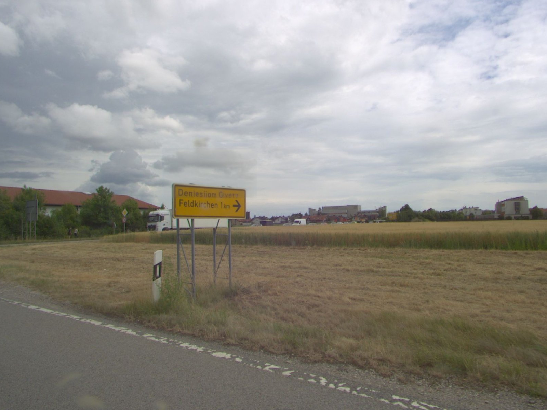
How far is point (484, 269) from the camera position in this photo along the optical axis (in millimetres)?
10377

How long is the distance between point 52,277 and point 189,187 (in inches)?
230

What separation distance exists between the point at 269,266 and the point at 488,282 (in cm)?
687

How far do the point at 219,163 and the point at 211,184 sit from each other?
0.55 metres

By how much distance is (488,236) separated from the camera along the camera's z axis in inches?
693

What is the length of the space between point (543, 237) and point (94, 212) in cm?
5760

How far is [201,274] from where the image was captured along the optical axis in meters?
11.1

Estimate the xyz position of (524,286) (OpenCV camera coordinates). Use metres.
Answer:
(6.08, 1.90, 7.95)

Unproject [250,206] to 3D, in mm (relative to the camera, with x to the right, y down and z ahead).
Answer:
(-556, 26, 8107)

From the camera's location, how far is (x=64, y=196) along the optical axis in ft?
238

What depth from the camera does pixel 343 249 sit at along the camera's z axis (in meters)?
18.6

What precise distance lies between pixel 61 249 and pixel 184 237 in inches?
325

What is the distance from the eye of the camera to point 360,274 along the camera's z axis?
1020cm

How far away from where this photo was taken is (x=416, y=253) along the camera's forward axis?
623 inches

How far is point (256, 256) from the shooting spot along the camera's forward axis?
15782 millimetres

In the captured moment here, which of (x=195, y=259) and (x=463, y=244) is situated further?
(x=463, y=244)

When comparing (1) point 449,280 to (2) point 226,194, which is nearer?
(2) point 226,194

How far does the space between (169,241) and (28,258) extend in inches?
433

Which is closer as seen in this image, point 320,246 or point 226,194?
point 226,194

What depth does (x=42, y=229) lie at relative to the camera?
47.0 meters

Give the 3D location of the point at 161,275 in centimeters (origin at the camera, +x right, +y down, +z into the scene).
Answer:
(-360, 217, 1083)

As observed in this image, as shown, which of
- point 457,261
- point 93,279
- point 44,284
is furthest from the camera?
point 457,261

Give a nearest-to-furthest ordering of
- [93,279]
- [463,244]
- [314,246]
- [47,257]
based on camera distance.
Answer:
[93,279]
[47,257]
[463,244]
[314,246]
